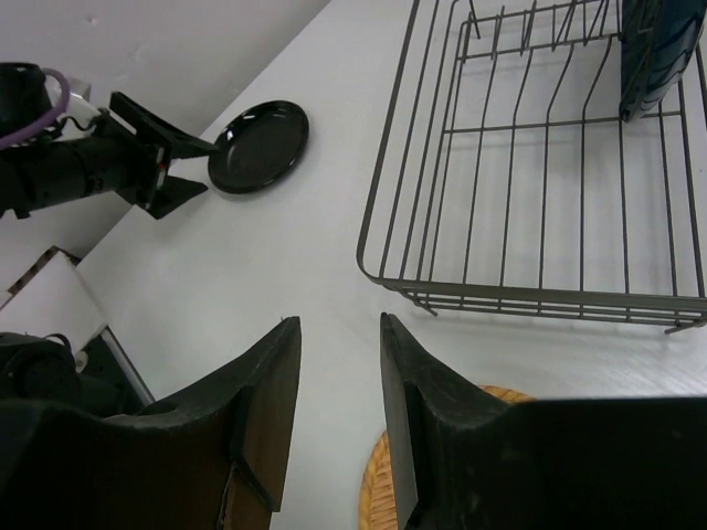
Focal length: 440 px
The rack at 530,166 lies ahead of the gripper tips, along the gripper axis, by 26.1 cm.
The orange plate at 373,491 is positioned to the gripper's right.
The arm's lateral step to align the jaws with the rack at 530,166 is 17.4 cm right.
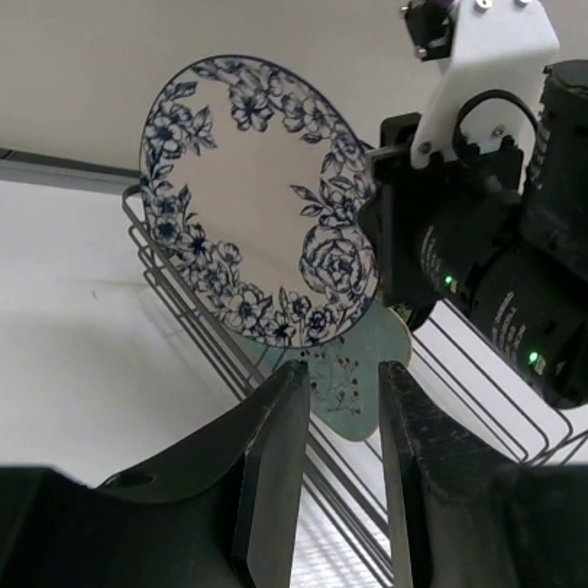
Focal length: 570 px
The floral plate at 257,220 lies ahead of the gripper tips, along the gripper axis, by 23.4 cm.
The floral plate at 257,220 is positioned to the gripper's left.
